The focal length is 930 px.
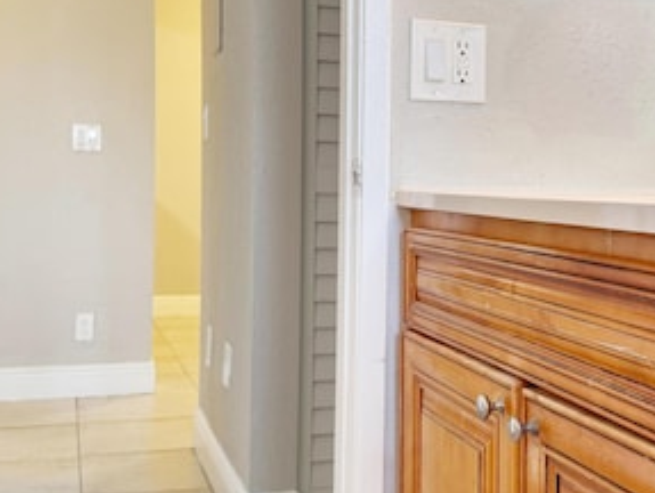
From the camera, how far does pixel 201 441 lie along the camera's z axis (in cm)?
311

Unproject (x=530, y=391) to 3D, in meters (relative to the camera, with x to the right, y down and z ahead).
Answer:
(0.22, 0.16, 1.01)

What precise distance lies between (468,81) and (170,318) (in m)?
5.04

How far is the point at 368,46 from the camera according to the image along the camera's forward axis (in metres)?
1.39

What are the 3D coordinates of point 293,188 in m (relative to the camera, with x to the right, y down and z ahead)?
(-0.08, -0.15, 2.40)

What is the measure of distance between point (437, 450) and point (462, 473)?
9 cm

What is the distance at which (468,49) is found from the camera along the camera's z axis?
1423 millimetres

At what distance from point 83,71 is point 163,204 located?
2529mm

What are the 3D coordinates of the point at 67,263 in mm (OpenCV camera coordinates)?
(-1062, 67, 3944)

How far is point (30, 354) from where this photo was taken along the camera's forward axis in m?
3.94

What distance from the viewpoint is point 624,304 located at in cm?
82

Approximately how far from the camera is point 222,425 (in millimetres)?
2803

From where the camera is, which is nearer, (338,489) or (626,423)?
(626,423)

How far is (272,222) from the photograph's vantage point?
2.39 metres

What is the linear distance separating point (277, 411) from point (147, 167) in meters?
1.85

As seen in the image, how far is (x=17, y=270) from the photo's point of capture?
12.8ft

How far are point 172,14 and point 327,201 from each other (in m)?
4.18

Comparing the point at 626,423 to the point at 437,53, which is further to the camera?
the point at 437,53

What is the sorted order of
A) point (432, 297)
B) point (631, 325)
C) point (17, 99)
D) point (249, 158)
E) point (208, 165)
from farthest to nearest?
1. point (17, 99)
2. point (208, 165)
3. point (249, 158)
4. point (432, 297)
5. point (631, 325)

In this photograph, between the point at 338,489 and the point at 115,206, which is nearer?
the point at 338,489

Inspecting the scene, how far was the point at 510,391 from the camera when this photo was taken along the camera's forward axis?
1050 mm

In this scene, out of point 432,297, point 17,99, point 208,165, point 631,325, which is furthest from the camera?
point 17,99

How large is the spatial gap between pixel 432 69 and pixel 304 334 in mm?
1160
